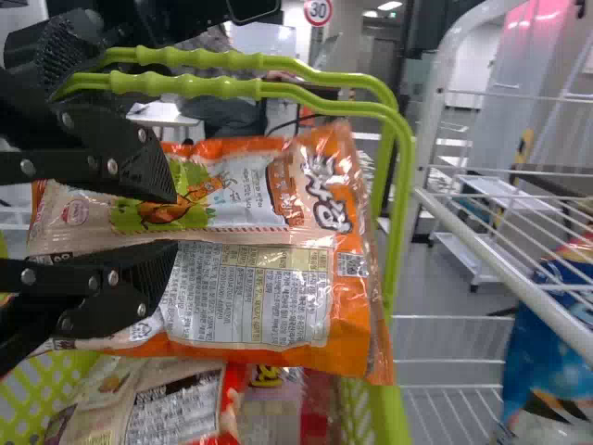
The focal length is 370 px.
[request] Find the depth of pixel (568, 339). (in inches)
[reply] 7.1 in
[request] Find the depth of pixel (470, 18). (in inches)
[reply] 12.2 in
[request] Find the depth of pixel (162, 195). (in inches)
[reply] 6.3 in
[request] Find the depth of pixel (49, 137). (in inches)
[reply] 4.5 in
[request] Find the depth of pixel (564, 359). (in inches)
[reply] 12.3 in
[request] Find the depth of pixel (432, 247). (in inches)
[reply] 94.3 in
